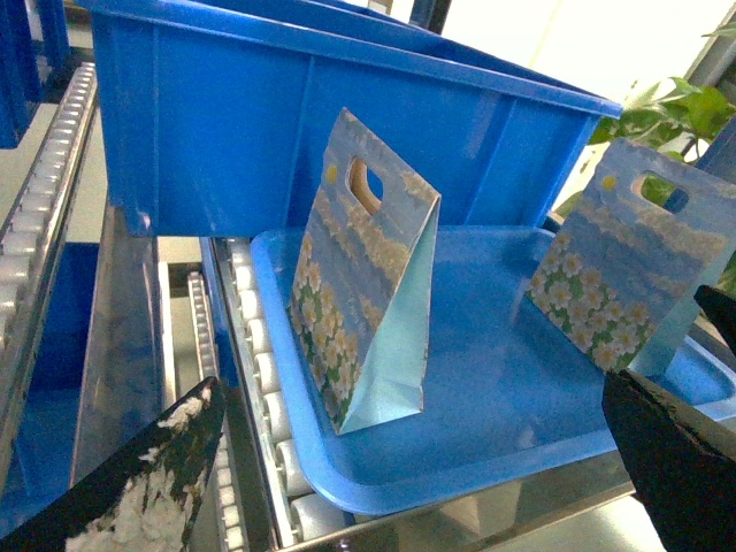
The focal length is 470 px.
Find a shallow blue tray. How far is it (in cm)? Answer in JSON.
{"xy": [506, 461], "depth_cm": 24.2}
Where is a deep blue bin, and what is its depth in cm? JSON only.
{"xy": [289, 128], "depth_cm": 35.5}
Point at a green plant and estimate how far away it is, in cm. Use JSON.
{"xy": [679, 109], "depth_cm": 106.8}
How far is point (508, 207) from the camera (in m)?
0.519
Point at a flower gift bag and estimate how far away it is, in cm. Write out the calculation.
Position in the image: (346, 289)
Endpoints: (350, 431), (376, 136)
Apparent size = sqrt((376 - 350)**2 + (431 - 136)**2) = 296 px
Actual size ~ 16.7 cm
Distance from the camera = focal length * actual size / apparent size = 470 * 16.7 / 296 = 26.5 cm
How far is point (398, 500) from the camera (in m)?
0.214
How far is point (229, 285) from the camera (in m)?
0.365
